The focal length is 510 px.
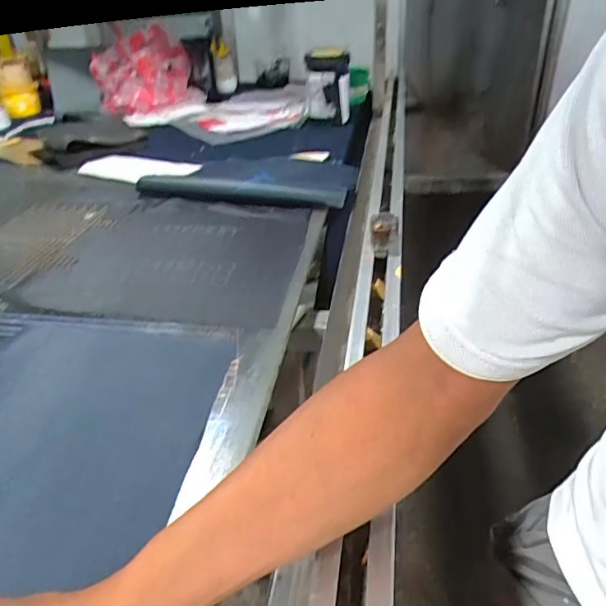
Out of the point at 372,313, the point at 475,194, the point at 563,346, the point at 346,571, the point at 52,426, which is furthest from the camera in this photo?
the point at 475,194

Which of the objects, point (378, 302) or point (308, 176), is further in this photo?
point (308, 176)

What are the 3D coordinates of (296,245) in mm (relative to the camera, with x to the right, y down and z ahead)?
(-11, -87, 778)

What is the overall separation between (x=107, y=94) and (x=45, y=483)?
1.075 metres

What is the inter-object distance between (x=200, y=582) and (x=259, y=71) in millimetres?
1333

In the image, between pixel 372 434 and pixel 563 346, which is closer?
pixel 563 346

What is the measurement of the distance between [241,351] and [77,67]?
1.018m

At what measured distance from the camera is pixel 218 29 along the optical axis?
127.7 cm

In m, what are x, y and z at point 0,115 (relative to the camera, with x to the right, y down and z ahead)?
(-0.733, -0.455, 1.242)

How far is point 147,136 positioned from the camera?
1109mm

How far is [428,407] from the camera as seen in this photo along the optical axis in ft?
0.969

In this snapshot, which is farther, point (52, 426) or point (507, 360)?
point (52, 426)

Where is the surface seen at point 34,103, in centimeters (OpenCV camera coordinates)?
(-68.6, -51.0, 130.7)

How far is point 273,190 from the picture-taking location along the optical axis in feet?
2.780

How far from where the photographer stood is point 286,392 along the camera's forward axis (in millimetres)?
707

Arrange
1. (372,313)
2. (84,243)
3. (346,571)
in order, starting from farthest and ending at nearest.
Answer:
(84,243), (372,313), (346,571)

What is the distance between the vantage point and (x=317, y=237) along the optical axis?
0.826 m

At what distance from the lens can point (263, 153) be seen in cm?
118.5

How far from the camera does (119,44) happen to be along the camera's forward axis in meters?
1.158

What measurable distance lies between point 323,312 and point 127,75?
86.0 cm

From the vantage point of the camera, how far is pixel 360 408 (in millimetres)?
290

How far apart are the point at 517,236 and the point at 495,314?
3.9cm

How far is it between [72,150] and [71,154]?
0.035ft
